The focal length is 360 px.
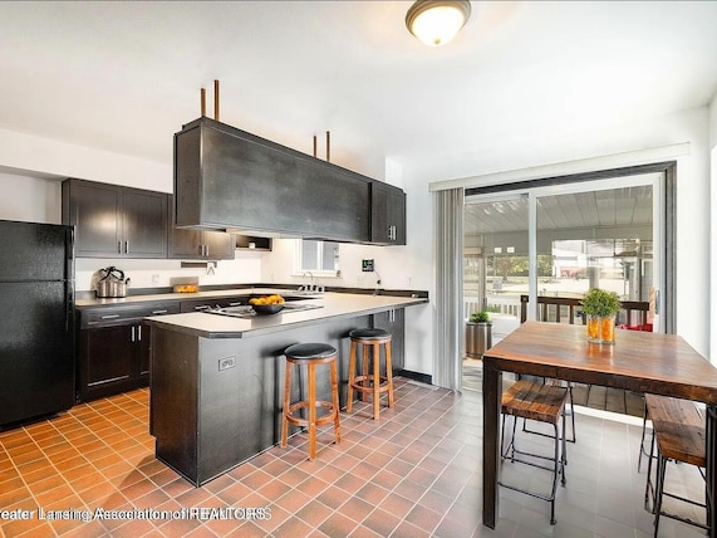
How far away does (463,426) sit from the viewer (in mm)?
3057

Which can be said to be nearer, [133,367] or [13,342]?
[13,342]

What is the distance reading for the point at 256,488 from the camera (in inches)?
84.5

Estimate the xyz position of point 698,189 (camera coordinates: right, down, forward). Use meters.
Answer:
(2.57, -0.60, 2.83)

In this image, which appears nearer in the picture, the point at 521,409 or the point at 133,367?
the point at 521,409

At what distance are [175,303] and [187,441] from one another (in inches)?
88.7

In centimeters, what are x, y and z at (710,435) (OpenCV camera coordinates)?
(155, 73, 165)

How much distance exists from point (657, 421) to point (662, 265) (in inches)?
66.0

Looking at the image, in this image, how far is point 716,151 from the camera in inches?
105

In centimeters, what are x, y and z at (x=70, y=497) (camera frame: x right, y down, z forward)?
(-164, 130, 201)

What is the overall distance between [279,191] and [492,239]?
4212mm

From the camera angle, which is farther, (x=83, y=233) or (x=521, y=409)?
(x=83, y=233)

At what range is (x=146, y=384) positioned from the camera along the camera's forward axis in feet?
12.8

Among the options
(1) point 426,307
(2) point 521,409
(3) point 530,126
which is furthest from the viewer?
(1) point 426,307

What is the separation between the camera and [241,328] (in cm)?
216

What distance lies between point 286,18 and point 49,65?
160cm

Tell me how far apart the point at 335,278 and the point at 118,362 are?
8.60 ft

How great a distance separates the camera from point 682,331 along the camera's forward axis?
2895mm

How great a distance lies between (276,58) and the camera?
210cm

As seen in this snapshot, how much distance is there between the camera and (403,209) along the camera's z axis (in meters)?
4.27

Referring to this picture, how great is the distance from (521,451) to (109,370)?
375 cm

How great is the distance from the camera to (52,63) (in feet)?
6.99

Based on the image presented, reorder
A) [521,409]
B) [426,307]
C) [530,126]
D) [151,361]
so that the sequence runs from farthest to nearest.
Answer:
[426,307] > [530,126] > [151,361] > [521,409]
